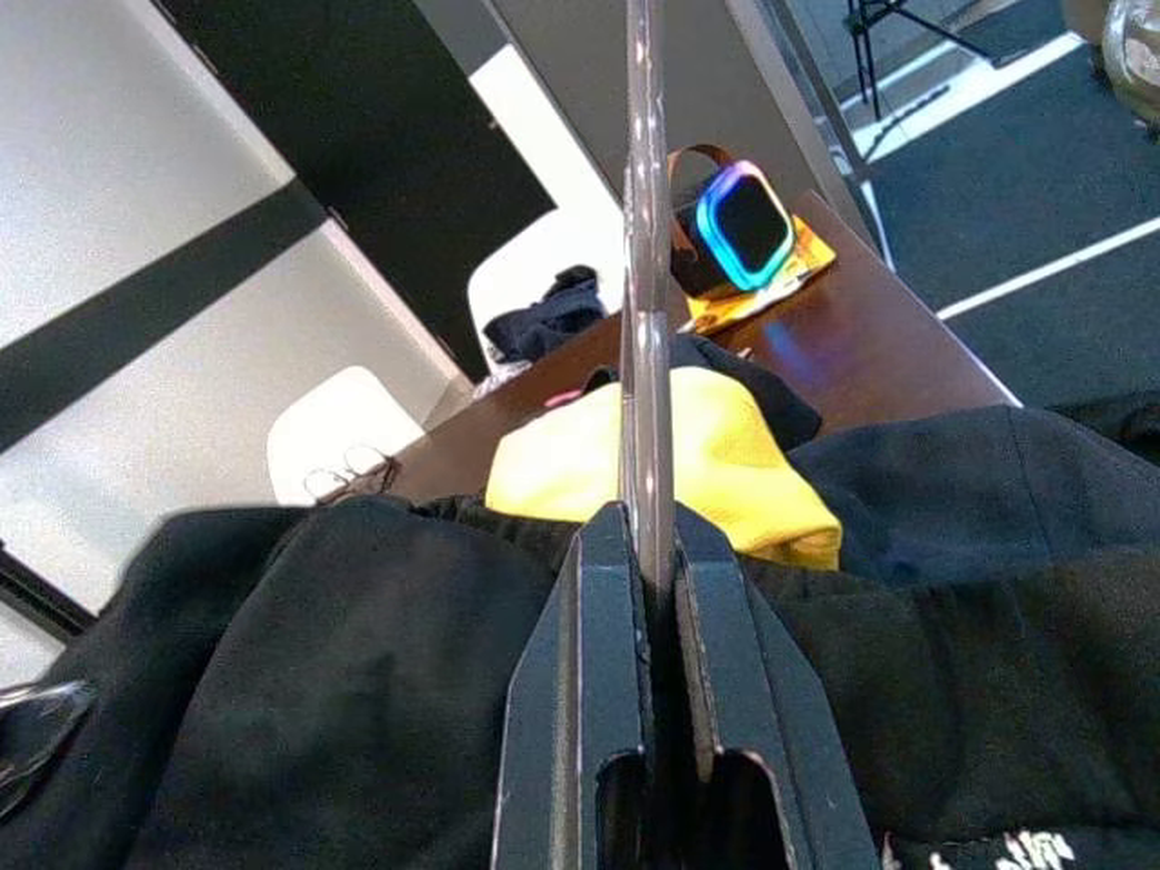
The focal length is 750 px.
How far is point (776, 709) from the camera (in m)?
0.07
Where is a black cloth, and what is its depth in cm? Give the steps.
Pixel: (533, 330)
Edges: (498, 349), (597, 285)
Span in pixels = sqrt((597 - 498)**2 + (349 - 285)**2) = 118 px
Actual span ~ 17.2 cm
Depth = focal length * actual span / span in pixels = 750 * 17.2 / 118 = 109.3 cm
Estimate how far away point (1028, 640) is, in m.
0.13
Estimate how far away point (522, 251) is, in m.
1.24
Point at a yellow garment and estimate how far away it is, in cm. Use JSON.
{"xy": [553, 470], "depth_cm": 22.7}
